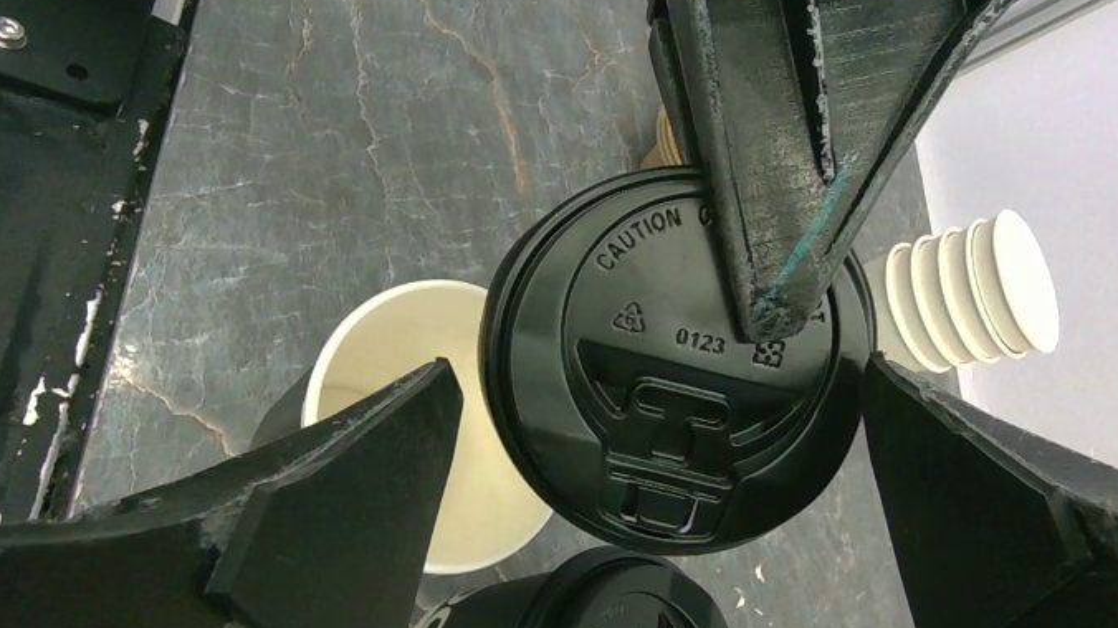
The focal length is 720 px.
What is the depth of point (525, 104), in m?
0.426
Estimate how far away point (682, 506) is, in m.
0.148
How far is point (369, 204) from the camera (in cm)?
33.7
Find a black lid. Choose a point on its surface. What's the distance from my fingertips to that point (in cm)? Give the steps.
Where the fingertips would meet: pixel (658, 375), depth ≈ 15.0 cm
Black lid: pixel (630, 425), depth ≈ 14.7 cm
Ahead = object depth − fingertip depth = 14.7 − 15.0 = -0.3 cm
Right of the fingertips ≈ -0.6 cm
Down from the fingertips ≈ 1.0 cm
Straight-line distance = √(ahead² + right² + down²) = √((-0.3)² + (-0.6)² + 1.0²) = 1.2 cm
